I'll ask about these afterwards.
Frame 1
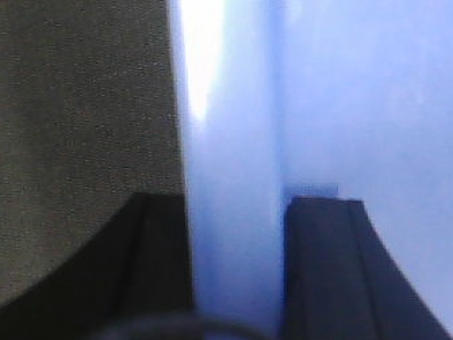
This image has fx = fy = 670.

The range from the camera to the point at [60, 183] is 29.2 centimeters.
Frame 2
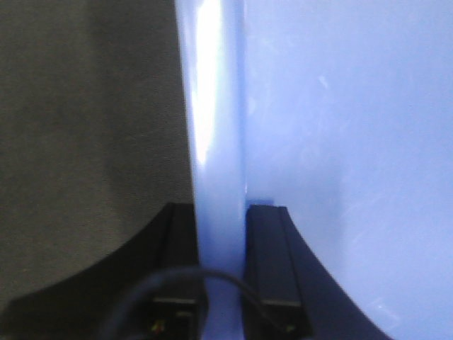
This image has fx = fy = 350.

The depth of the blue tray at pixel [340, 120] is 13.5 centimeters.
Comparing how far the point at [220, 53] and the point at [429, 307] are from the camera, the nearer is the point at [220, 53].
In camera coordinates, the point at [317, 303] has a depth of 6.7 centimeters.
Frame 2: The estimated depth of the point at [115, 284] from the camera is 6.7 centimeters.
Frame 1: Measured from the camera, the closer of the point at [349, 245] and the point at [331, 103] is the point at [349, 245].
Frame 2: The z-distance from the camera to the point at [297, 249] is 8.8 centimeters.
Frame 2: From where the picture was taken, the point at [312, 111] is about 13.4 centimeters away.
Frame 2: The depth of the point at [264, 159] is 14.1 centimeters.
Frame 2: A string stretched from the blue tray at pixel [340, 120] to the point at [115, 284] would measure 10.3 centimeters.
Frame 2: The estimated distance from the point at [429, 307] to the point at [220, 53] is 14.6 centimeters.
